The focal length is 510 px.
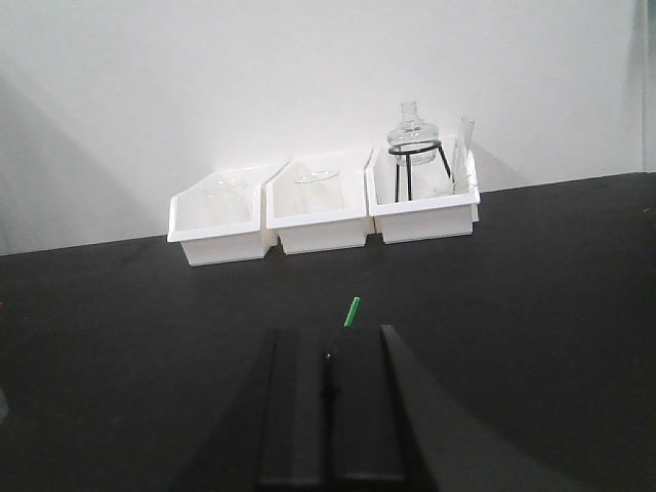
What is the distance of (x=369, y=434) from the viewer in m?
0.082

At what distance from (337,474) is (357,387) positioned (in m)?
0.022

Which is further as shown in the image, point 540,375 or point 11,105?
point 11,105

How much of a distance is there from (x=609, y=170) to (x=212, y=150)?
28.08 inches

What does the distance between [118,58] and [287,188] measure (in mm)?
420

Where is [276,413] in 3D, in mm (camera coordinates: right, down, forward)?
(-9, 31, 86)

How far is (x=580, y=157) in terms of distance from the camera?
0.878 meters

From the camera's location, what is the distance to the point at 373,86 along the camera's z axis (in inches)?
35.04

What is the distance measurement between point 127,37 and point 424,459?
1007 millimetres

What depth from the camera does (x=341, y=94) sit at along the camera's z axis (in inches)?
35.53

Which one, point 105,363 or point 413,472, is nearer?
point 413,472

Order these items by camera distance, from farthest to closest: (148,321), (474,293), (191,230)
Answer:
(191,230)
(148,321)
(474,293)

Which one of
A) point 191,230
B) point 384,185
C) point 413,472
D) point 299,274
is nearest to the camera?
point 413,472

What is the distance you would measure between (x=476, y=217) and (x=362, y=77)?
32.7cm

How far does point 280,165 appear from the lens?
950 mm

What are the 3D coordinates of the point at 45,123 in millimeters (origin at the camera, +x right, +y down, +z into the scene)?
(-555, -208, 1004)

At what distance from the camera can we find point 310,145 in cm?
94.1

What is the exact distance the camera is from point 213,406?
452mm

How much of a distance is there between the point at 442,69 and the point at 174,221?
512mm

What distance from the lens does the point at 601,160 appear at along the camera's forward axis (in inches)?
34.45

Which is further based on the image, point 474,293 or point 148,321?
point 148,321

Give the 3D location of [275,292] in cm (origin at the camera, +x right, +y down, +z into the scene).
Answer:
(-6.8, 8.4, 66.1)

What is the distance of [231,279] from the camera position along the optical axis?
737 millimetres
